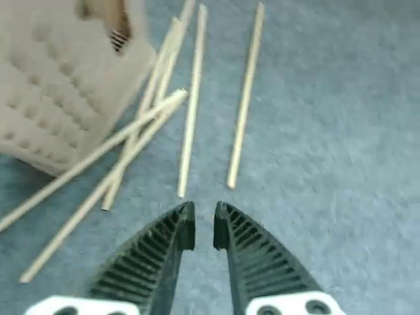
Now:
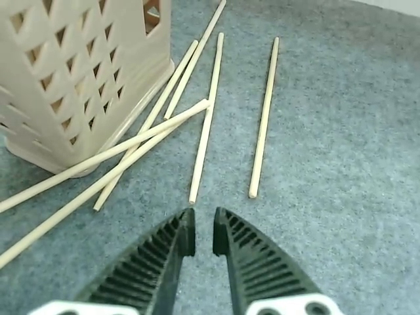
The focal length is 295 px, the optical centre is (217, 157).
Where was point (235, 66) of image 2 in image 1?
[217, 46]
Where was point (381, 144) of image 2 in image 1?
[348, 123]
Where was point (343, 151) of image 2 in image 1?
[312, 134]
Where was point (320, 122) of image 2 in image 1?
[295, 105]
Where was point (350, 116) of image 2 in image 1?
[324, 95]
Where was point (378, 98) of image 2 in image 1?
[355, 71]
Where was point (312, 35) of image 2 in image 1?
out of view
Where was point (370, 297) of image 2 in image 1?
[317, 259]
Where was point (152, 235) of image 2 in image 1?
on the gripper
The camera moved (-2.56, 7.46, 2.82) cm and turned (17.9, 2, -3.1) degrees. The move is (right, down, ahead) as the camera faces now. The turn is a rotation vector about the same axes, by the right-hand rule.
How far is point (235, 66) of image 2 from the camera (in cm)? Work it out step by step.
Match in image 1: (217, 46)
Lens distortion: small
With the camera's turn undone = (217, 46) rotated by (-17.9, -2, 3.1) degrees = (210, 143)
Shift in y = 143 - 66 = 77 px
Pixels from centre = 143 - 157 = -14 px
Depth = (focal length * move down - pixels from centre * move ahead) / shift = (295 * 7.46 - (-14) * 2.82) / 77 = (2200.7 - (-39.48)) / 77 = 2240.18 / 77 = 29.1 cm
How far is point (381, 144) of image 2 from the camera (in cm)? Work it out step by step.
Match in image 1: (348, 123)
Lens distortion: small
With the camera's turn undone = (348, 123) rotated by (-17.9, -2, 3.1) degrees = (337, 223)
Shift in y = 223 - 144 = 79 px
Pixels from centre = 223 - 157 = 66 px
Depth = (focal length * move down - pixels from centre * move ahead) / shift = (295 * 7.46 - 66 * 2.82) / 79 = (2200.7 - 186.12) / 79 = 2014.58 / 79 = 25.5 cm
